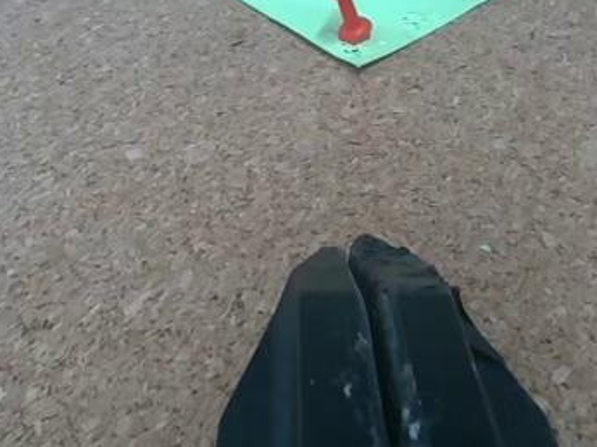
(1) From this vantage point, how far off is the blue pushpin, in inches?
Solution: Blue pushpin not found
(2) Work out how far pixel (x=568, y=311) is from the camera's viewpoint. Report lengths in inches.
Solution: 4.0
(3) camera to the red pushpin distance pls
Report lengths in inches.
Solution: 6.0
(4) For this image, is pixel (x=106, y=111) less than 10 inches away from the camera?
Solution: Yes
